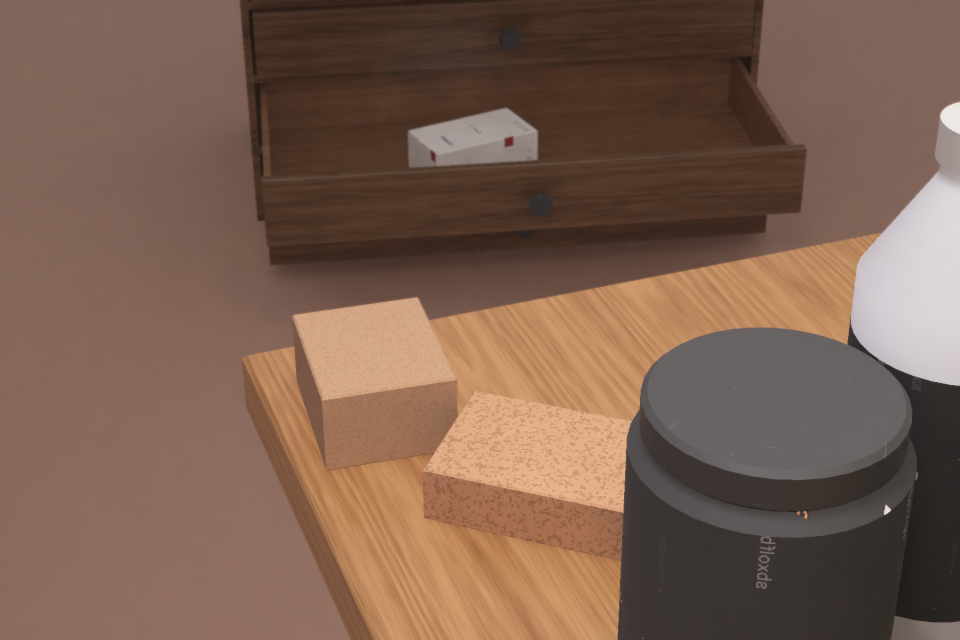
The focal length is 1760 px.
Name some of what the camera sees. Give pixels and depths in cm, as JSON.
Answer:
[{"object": "box", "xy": [374, 382], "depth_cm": 68.7}]

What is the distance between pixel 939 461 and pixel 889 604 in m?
0.05

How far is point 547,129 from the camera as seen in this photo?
2.28 m

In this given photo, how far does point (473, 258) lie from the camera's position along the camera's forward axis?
221.6cm

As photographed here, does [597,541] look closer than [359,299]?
Yes

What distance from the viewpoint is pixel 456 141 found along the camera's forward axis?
209.9cm

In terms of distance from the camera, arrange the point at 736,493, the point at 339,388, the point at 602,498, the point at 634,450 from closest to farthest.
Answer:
the point at 736,493 → the point at 634,450 → the point at 602,498 → the point at 339,388

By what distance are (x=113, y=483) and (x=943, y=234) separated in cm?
139.1

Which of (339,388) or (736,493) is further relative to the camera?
(339,388)

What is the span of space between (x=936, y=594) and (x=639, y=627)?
10.7 cm

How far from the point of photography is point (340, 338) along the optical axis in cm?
71.5

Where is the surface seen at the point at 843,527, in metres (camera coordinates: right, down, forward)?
(0.105, 0.060, 0.509)

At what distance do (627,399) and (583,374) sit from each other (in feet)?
0.09

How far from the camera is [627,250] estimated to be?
87.84 inches

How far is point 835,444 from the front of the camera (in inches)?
20.13

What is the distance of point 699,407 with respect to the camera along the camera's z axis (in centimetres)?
52.8

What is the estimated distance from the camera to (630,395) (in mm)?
741

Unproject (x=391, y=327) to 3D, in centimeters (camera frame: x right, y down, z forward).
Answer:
(-3.6, 0.3, 72.2)
